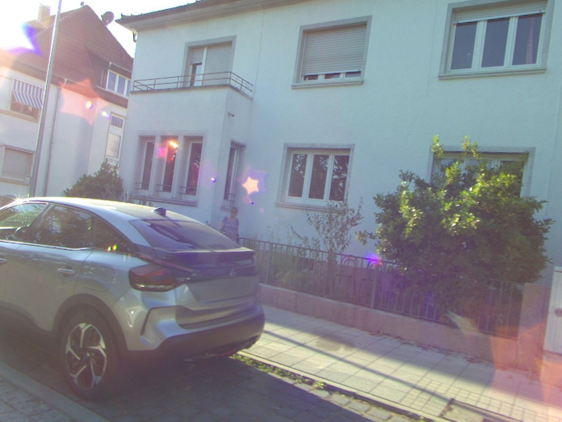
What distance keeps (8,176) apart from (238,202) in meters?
14.9

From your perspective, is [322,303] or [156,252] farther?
[322,303]

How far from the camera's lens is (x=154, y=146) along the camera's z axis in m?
12.7

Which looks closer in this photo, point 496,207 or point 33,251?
point 33,251

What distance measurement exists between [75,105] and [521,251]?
76.3 feet

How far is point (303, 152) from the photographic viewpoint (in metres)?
11.4

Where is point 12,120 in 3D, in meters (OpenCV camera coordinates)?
(-12.63, -4.09, 20.85)

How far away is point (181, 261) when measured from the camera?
134 inches

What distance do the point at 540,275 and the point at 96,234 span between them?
22.3 feet

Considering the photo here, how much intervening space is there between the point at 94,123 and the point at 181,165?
554 inches

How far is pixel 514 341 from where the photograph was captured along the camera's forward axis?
628 centimetres

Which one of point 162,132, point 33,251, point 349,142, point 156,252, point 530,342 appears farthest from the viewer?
point 162,132

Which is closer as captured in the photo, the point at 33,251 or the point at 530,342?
the point at 33,251

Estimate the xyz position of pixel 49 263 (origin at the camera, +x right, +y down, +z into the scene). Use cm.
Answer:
(-194, 43, 365)

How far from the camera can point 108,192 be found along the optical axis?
36.1ft

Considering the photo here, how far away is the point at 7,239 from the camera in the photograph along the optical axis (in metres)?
4.20

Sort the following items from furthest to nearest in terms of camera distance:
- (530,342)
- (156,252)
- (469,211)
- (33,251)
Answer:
(469,211), (530,342), (33,251), (156,252)

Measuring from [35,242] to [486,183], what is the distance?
5404 millimetres

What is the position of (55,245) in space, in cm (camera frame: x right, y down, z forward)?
(-196, 29, 380)

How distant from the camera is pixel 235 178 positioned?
39.9ft

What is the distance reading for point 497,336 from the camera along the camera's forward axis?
6.18 metres

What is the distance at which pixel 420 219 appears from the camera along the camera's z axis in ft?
19.8

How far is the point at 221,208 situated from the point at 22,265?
7.71 meters
